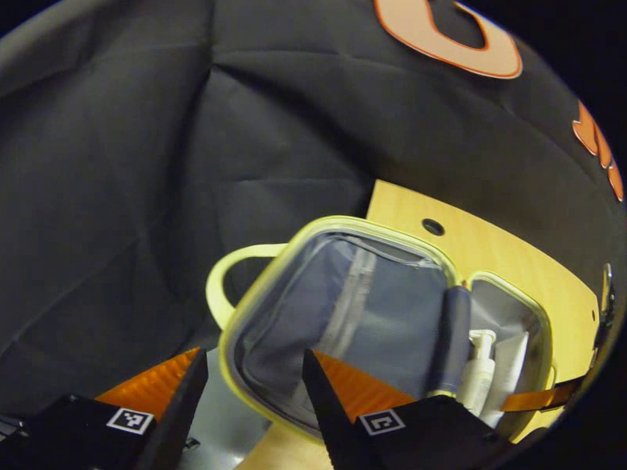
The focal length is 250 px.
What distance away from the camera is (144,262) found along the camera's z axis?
47.4 cm

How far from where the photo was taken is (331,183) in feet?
2.097

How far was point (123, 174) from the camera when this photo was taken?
1.165 ft

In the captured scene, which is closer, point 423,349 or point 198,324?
point 423,349

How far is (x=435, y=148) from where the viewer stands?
490 mm

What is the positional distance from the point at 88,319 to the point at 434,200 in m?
0.892

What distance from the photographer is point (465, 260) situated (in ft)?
1.657

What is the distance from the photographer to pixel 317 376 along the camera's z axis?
10.7 centimetres

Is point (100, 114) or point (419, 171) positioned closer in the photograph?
point (100, 114)

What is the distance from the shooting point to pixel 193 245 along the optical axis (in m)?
0.615

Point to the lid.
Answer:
(350, 303)

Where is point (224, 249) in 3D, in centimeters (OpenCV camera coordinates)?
(-26.2, 4.8, 70.0)

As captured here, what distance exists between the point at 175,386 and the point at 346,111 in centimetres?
58.6

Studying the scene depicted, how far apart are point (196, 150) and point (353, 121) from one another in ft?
1.216

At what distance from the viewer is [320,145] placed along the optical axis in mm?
573

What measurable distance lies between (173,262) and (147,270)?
0.087 m

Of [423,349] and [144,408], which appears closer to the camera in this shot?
[144,408]

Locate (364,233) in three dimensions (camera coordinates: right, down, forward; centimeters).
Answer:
(7.3, -0.3, 34.8)
